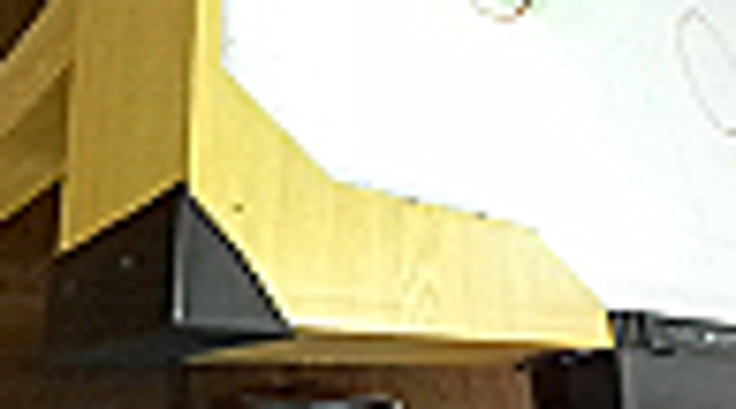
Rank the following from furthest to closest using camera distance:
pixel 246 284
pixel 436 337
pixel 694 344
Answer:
1. pixel 694 344
2. pixel 436 337
3. pixel 246 284

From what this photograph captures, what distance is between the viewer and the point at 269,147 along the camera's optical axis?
0.279 metres

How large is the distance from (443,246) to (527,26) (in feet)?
0.688

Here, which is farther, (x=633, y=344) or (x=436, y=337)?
(x=633, y=344)

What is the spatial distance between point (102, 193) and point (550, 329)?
0.239 meters

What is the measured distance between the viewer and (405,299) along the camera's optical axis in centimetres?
31.0

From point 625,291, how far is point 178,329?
0.316 meters

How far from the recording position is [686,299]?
510 millimetres

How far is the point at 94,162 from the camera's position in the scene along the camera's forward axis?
0.328 meters

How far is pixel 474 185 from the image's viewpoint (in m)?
0.387

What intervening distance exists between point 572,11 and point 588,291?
0.227 meters

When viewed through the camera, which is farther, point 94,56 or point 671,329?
point 671,329

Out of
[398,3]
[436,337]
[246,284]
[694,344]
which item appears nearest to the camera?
[246,284]

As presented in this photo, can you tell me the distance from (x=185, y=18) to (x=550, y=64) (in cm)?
28.6

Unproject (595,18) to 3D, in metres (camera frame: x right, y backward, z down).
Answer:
(0.176, -0.544, -0.145)

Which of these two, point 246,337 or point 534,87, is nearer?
point 246,337

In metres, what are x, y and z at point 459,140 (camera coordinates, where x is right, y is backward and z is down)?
(0.050, -0.390, -0.036)

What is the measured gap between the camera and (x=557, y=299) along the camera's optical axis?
0.387 meters

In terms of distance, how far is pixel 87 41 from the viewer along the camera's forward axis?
0.369m

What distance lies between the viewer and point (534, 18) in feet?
1.583

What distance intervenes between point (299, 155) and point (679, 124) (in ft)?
1.375

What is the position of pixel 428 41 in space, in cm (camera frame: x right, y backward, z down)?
(3.4, -39.8, -9.4)

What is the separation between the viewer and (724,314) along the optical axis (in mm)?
542
